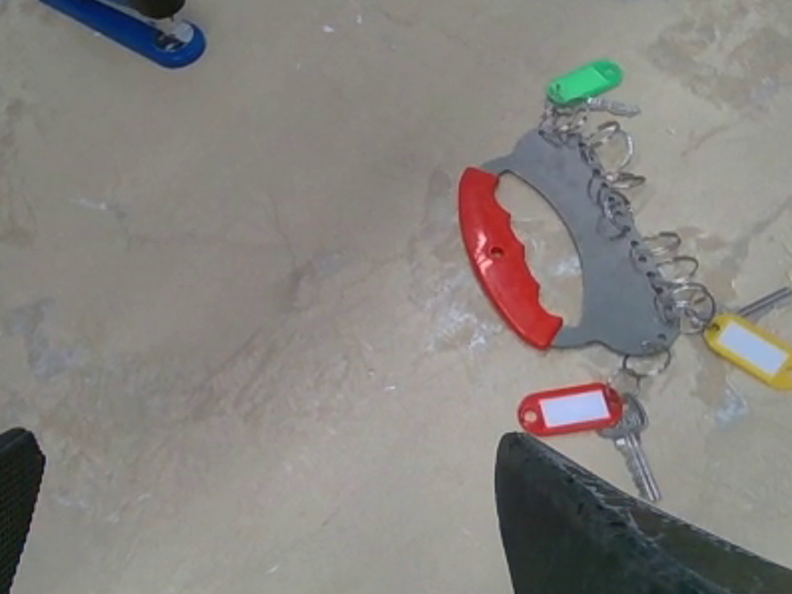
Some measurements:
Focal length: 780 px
Which side of the yellow tag located at (735, 337), right or left in the camera view, faces away from the green-tagged key located at (593, 78)?
right
In the camera's view, which way would the green-tagged key located at (593, 78) need to slide to line up with the yellow tag located at (735, 337): right or left?
right
